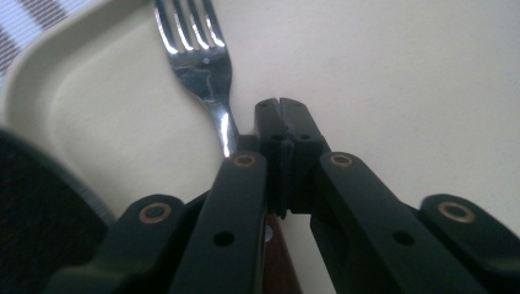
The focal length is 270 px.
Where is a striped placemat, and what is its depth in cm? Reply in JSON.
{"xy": [27, 15], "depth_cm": 10.7}
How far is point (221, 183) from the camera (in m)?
0.069
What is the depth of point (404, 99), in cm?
12.4
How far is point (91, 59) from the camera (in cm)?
10.6
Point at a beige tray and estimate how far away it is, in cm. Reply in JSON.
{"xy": [400, 70], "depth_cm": 12.6}
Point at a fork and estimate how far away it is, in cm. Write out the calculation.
Location: (191, 38)
Opposite edges: (181, 81), (231, 65)
Span in the image = √((231 - 181)² + (81 - 65)²) = 52 px
True span ≈ 2.2 cm
Depth = focal length × true span / span in the image = 270 × 2.2 / 52 = 11.4 cm
